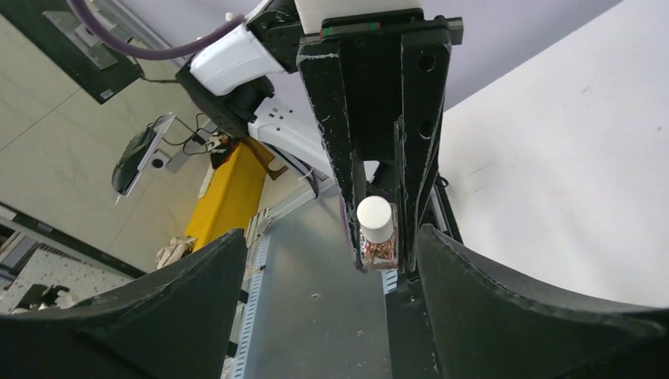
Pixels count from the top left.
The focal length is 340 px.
Between the bottle at (376, 237) and pixel (169, 262), the greater distance from the camera belongs to pixel (169, 262).
In camera coordinates, pixel (233, 67) has a depth of 0.39m.
Between pixel (555, 147) and pixel (43, 70), the one more in the foreground is pixel (555, 147).
When pixel (110, 163) and pixel (373, 151) are compared by distance to the camera, the closer is pixel (373, 151).
From the lens, pixel (141, 103) is about 2.79m away.
The direct distance between pixel (373, 151) and the bottle at (376, 237) works out to 0.07m.
